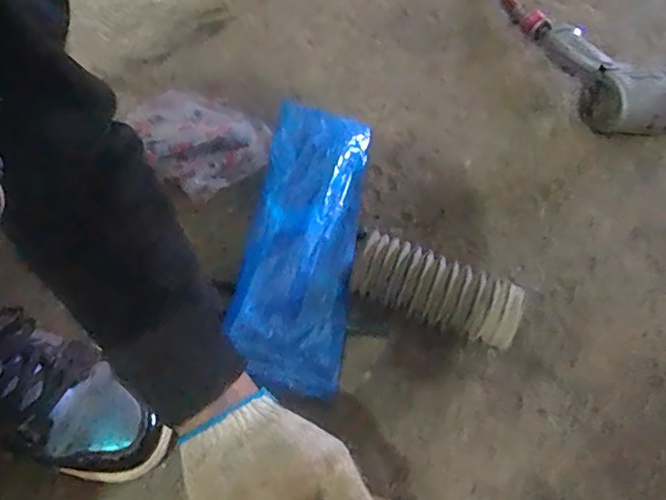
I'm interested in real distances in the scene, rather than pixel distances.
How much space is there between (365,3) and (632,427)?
67.0 cm

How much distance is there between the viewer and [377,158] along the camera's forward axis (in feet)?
2.123

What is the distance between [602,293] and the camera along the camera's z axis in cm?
54.3

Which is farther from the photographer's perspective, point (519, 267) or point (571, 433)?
point (519, 267)

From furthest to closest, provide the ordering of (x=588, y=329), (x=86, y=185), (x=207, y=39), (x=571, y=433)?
(x=207, y=39) → (x=588, y=329) → (x=571, y=433) → (x=86, y=185)

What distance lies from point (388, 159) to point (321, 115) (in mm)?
93

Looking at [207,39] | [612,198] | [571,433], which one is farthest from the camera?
[207,39]

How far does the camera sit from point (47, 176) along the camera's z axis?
32.6 centimetres

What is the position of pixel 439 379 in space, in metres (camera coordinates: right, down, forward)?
(0.092, 0.111, 0.478)

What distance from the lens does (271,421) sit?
339 mm

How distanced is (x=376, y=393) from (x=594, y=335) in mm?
211

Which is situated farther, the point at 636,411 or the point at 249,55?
the point at 249,55

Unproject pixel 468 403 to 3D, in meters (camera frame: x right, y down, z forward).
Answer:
(0.113, 0.129, 0.469)

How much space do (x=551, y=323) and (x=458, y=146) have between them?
24.0 cm

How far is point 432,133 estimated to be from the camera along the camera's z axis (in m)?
0.673

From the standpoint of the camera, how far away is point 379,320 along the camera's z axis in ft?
1.662

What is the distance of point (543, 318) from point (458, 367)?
0.326 feet

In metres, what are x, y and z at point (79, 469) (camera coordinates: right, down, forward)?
(-0.190, 0.164, 0.402)

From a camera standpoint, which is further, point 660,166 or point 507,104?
point 507,104

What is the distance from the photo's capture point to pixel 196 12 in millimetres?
822

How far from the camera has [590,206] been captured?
600 mm

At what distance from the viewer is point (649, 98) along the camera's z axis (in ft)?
2.005

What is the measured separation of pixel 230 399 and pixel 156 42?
23.54 inches
